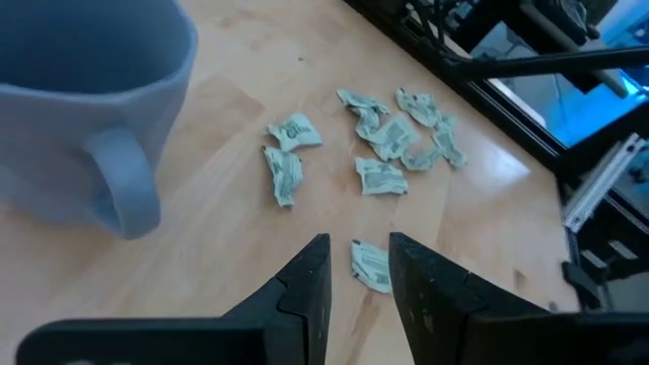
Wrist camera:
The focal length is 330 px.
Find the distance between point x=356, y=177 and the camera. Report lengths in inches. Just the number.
11.1
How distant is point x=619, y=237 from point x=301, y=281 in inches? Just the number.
26.0
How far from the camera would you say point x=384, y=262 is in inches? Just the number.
9.5
